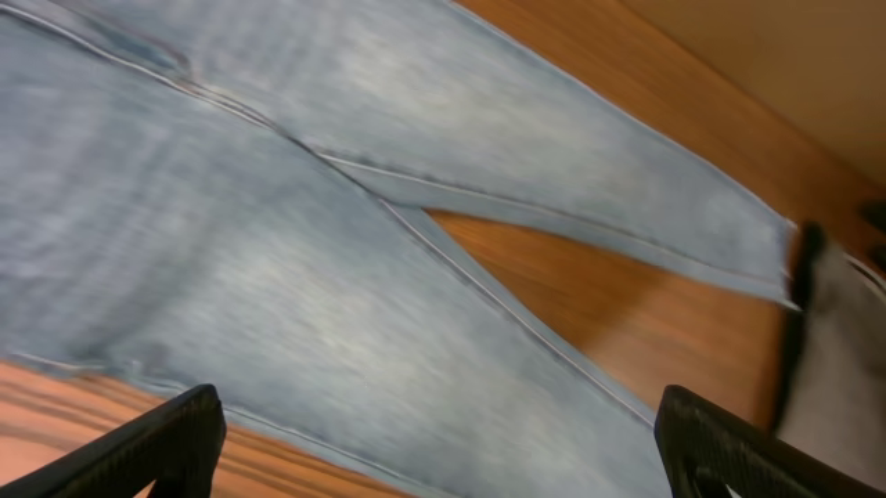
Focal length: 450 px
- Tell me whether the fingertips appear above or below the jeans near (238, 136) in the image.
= below
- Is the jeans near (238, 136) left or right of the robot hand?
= left
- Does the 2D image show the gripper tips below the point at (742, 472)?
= no
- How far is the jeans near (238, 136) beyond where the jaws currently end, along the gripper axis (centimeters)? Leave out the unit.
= 28.9
